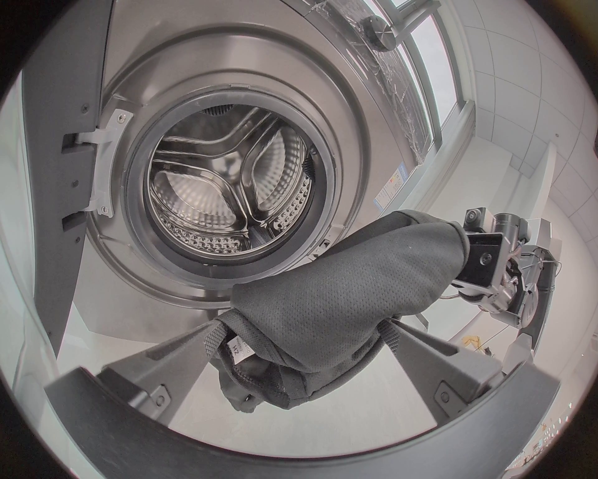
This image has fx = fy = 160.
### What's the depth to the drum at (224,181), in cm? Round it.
44

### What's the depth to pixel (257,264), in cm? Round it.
35

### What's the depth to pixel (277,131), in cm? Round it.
42

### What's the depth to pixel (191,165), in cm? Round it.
37

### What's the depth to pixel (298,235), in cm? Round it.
34

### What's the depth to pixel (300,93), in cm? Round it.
15

